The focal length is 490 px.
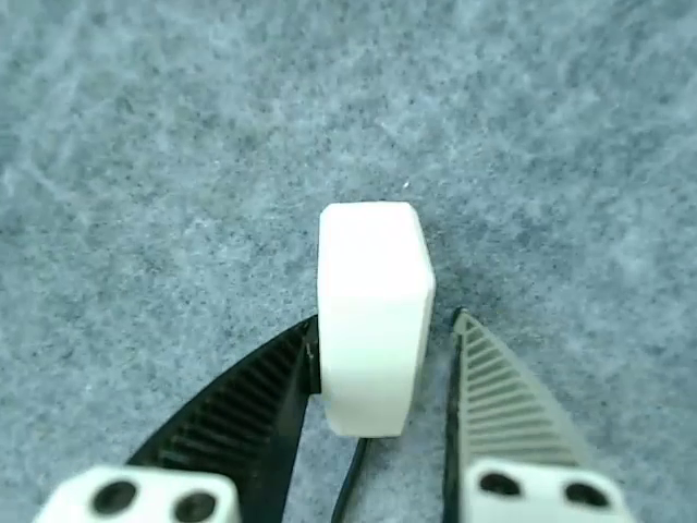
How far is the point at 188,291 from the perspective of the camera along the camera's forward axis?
0.415 ft

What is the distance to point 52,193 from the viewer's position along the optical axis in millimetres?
116

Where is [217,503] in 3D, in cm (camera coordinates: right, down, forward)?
(-1.9, 3.5, 7.2)

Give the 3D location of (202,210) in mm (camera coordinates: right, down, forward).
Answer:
(-35, -12, 117)

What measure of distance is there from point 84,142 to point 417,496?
0.446ft

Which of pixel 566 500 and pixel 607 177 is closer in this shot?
pixel 566 500

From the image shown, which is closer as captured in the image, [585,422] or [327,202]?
[327,202]

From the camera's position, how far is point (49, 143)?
4.39 inches

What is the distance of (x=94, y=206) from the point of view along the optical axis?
0.12 m

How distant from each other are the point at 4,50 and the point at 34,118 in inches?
0.57

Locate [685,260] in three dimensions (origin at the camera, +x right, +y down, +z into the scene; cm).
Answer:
(8.2, 0.0, 12.0)

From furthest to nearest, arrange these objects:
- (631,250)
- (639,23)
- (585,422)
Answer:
(585,422)
(631,250)
(639,23)

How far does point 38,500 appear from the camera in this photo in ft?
0.52

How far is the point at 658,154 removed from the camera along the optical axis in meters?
0.11

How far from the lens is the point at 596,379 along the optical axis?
0.14 meters

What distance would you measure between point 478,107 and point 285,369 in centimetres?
7.0

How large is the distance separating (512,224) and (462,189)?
1.5cm

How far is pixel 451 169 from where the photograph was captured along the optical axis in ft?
0.36

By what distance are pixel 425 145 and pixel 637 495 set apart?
12.9cm

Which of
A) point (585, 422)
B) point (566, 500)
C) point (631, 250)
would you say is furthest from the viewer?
point (585, 422)

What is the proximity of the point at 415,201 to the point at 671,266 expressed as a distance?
0.215 ft

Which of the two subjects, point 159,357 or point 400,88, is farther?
point 159,357

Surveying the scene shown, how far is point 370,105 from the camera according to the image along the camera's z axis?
0.10 meters
